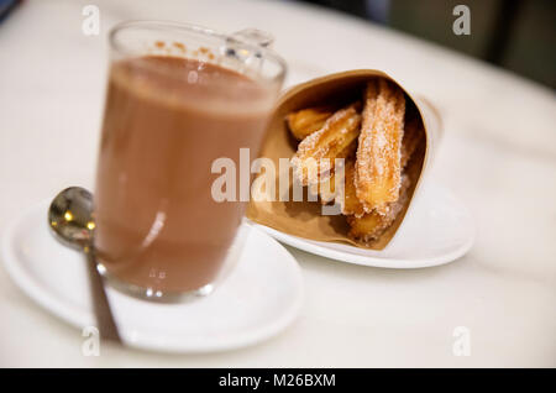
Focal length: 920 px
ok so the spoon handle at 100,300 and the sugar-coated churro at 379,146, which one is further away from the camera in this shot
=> sugar-coated churro
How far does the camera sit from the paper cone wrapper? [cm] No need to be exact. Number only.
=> 53
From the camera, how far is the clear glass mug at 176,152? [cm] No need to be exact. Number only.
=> 37
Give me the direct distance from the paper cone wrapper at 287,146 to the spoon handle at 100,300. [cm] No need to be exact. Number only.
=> 18
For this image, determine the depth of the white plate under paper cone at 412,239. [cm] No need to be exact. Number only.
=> 48
